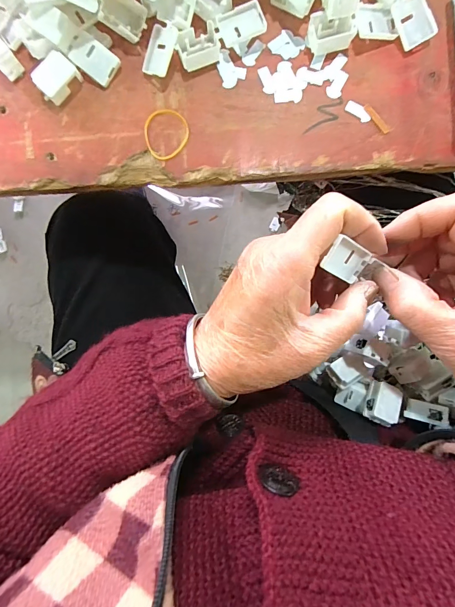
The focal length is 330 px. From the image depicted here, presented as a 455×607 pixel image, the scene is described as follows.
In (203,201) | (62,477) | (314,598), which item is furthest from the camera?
(203,201)

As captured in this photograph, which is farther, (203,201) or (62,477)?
(203,201)

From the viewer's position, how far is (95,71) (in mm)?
211

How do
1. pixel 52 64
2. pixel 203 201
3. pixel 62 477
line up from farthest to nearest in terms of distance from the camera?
pixel 203 201
pixel 52 64
pixel 62 477

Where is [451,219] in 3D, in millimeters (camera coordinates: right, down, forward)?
(112, -42, 166)

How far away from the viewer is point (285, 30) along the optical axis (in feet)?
0.695

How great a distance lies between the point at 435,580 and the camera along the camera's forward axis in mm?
127

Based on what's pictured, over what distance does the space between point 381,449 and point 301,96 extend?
0.221 metres

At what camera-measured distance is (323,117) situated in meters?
0.211

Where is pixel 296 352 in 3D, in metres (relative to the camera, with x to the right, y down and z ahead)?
(0.035, 0.025, 0.168)

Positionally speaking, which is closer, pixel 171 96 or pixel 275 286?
pixel 275 286

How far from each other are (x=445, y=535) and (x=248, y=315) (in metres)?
0.128

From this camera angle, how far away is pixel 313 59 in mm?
211

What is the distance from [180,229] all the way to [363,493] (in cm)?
68.2

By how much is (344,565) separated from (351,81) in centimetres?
25.9

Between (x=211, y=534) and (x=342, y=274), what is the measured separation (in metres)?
0.145

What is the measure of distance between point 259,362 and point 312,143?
0.469ft

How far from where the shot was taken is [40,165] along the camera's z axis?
216 mm

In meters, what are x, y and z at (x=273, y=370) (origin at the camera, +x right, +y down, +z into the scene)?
(0.024, 0.034, 0.171)

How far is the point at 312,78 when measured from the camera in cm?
21.1

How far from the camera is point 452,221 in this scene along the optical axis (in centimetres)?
16.7

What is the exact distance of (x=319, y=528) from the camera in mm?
146
